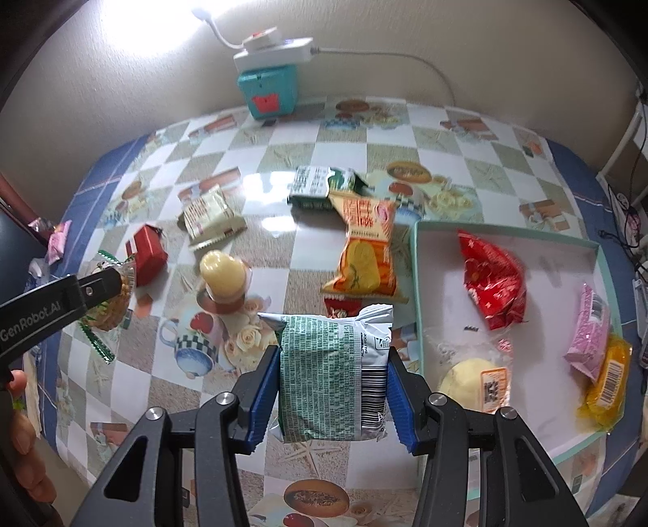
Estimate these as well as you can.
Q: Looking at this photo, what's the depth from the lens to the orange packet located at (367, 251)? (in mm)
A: Roughly 181 millimeters.
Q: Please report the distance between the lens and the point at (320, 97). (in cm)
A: Its depth is about 34.0 centimeters.
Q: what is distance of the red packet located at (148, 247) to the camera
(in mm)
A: 214 millimeters from the camera.
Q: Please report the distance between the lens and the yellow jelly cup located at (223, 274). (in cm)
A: Depth: 19.3 centimeters.
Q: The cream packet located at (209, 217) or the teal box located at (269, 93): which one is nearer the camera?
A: That would be the cream packet.
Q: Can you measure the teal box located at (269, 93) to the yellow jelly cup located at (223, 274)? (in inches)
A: Straight line: 11.3 inches.
